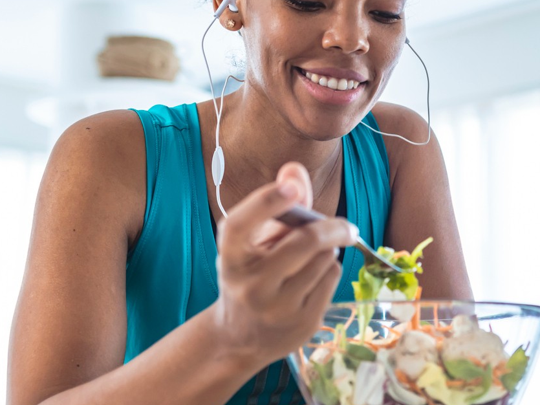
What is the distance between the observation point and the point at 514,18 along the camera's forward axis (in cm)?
557

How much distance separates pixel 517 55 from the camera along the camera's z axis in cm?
553

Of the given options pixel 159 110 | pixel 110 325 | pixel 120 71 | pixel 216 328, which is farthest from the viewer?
pixel 120 71

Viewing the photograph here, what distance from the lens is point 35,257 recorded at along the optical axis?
45.0 inches

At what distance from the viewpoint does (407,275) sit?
2.56 ft

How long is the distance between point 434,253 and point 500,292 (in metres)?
4.24

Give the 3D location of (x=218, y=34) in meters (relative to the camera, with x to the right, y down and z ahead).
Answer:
(-0.28, -0.93, 5.70)

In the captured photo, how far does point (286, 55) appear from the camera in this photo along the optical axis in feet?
4.05

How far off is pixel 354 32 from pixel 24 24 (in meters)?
4.89

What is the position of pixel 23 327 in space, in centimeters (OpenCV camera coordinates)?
(-25, 13, 108)

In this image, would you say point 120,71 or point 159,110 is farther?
point 120,71

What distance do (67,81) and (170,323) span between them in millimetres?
3950

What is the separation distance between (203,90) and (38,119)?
0.91m

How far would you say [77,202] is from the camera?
3.89 feet

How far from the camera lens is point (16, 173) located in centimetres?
694

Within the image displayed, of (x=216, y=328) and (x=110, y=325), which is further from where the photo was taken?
(x=110, y=325)

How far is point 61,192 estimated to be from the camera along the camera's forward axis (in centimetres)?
118

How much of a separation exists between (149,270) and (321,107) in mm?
301

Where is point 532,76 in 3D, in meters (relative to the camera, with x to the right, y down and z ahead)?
(1.44, -0.70, 5.44)

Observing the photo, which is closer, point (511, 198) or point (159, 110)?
point (159, 110)

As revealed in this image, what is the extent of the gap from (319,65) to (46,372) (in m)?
0.47

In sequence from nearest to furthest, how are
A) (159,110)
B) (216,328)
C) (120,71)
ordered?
(216,328)
(159,110)
(120,71)

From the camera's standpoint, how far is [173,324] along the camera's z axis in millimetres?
1351
